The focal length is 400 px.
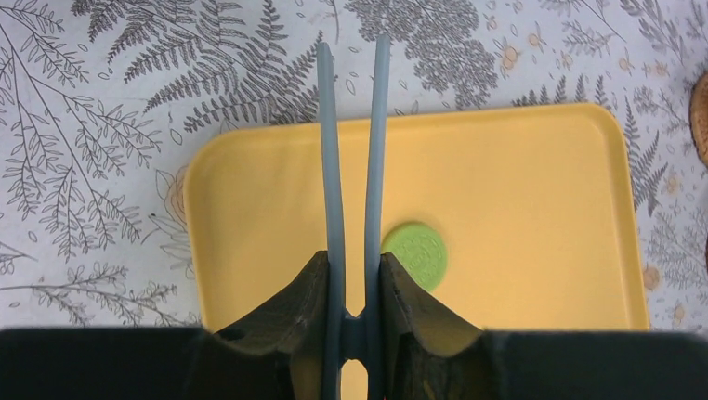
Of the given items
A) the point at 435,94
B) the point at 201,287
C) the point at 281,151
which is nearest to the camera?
the point at 201,287

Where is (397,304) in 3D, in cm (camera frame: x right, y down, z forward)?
(1.0, 2.4, 9.2)

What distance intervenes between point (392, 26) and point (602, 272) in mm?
236

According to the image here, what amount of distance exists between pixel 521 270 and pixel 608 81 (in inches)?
6.68

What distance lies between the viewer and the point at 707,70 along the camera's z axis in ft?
1.145

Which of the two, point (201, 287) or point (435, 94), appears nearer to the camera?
point (201, 287)

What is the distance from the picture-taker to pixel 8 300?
19.3cm

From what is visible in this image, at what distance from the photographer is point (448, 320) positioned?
8.3 centimetres

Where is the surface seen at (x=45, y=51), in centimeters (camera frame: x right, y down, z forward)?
(-15.6, -7.5, 20.4)

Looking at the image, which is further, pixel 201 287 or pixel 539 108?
pixel 539 108

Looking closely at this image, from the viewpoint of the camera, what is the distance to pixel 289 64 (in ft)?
0.788

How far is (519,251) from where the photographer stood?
27.7 cm

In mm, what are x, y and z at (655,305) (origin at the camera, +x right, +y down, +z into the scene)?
(245, 86, 318)

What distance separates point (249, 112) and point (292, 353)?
19.6cm

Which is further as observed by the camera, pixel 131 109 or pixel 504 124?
pixel 504 124

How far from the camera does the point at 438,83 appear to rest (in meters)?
0.269

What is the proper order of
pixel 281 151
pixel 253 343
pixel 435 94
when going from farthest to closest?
1. pixel 435 94
2. pixel 281 151
3. pixel 253 343

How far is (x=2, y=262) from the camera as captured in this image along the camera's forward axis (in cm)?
19.3

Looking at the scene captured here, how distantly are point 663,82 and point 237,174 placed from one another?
35.3 cm

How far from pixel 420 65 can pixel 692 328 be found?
0.318 m

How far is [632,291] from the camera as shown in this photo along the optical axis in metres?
0.301

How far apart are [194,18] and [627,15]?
33.0cm

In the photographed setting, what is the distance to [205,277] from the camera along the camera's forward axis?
213mm
